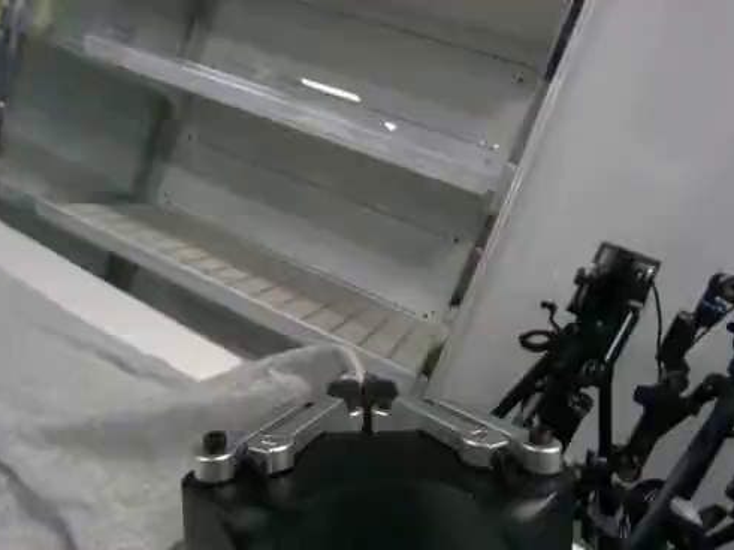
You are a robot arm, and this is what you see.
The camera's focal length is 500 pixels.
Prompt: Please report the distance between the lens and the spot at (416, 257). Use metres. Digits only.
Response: 1.219

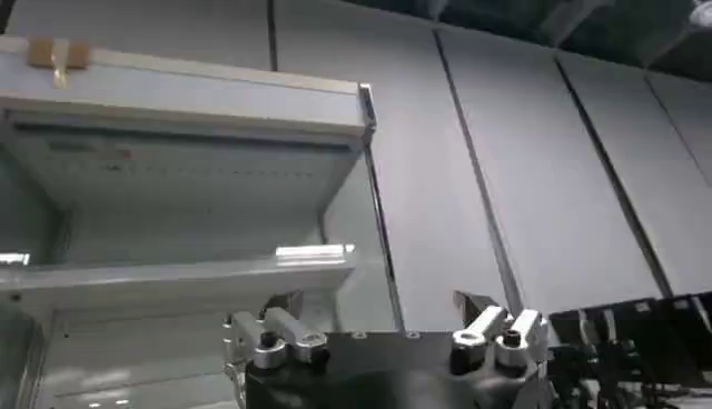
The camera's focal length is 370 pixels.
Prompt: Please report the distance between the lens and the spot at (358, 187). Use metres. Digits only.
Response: 1.246

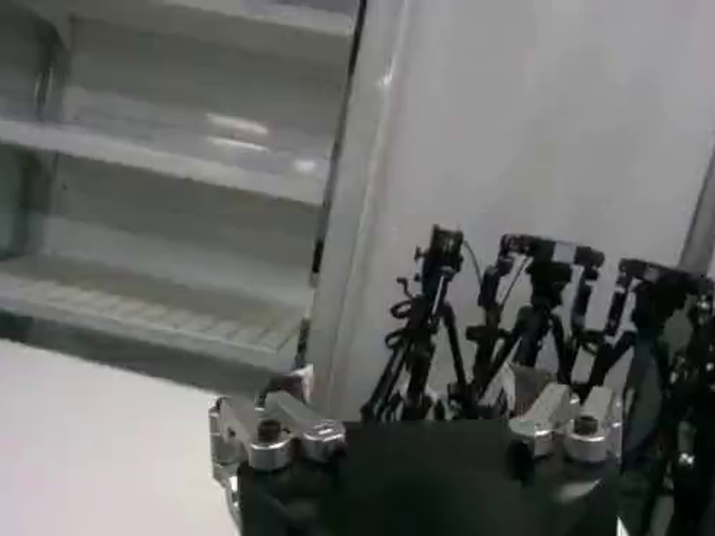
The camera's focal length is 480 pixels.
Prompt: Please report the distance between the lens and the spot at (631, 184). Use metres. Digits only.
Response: 1.459

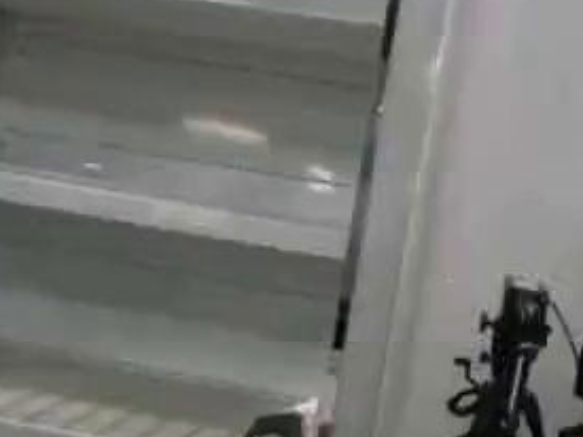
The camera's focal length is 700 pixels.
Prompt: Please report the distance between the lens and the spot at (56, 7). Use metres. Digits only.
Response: 1.434

